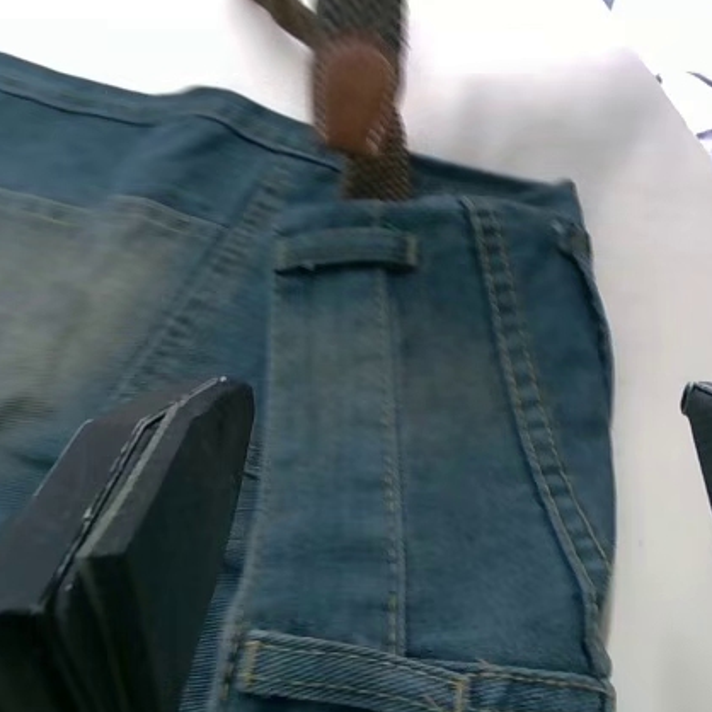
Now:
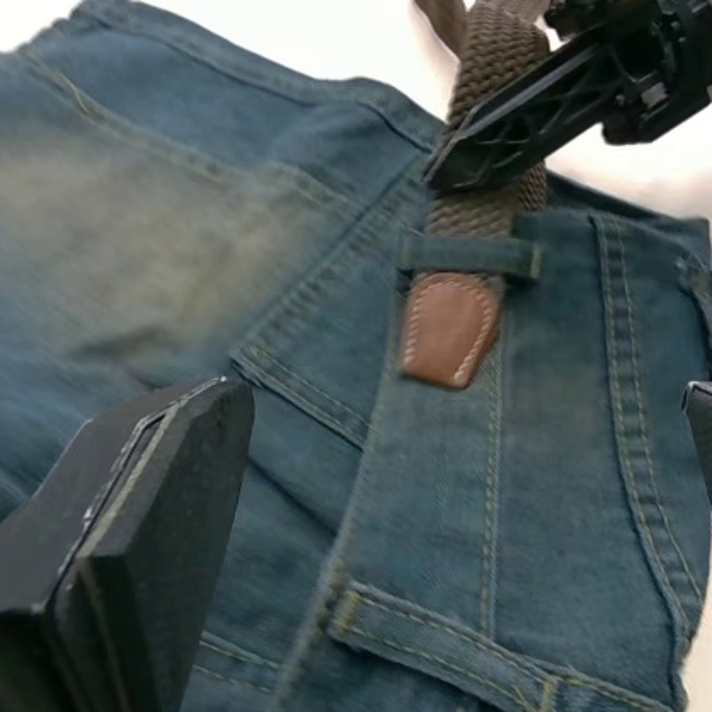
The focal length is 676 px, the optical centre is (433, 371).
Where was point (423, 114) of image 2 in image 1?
[270, 115]
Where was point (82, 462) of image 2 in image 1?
on the gripper
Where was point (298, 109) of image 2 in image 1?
[138, 132]
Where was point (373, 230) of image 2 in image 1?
[237, 248]
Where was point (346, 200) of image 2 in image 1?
[203, 221]
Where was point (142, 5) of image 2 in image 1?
out of view
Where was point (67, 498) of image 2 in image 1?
on the gripper
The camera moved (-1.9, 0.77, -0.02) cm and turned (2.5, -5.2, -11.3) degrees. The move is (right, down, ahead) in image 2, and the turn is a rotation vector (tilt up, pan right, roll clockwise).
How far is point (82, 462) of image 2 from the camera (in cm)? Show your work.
Match in image 1: it moves with the camera, so can't triangulate
Estimated depth: about 6.8 cm
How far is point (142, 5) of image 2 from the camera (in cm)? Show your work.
Match in image 1: out of view, so can't triangulate
Estimated depth: about 34.9 cm
